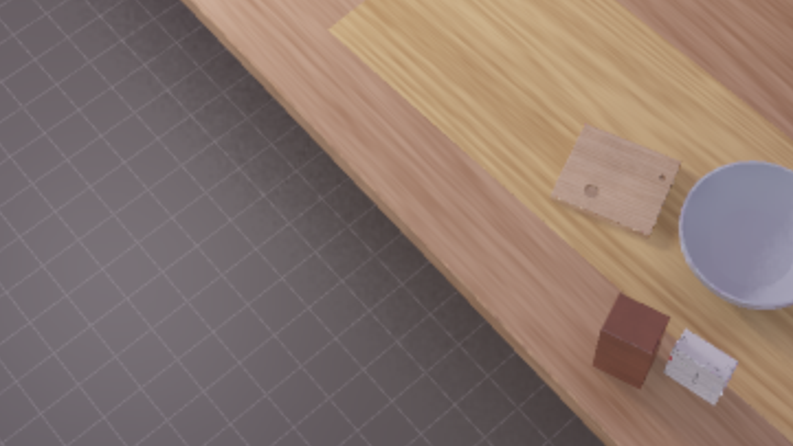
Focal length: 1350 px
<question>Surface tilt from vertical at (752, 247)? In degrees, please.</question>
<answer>90</answer>
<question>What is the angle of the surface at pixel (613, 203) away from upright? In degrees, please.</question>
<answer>90</answer>
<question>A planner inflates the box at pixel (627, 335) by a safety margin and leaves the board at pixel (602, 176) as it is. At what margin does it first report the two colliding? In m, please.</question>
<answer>0.091</answer>
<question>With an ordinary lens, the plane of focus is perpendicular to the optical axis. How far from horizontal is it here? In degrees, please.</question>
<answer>25</answer>
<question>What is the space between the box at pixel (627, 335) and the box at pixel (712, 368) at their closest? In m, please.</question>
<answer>0.011</answer>
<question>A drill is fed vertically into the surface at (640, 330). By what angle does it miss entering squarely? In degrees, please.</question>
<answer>1</answer>
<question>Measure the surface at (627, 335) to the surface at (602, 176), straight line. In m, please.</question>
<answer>0.191</answer>
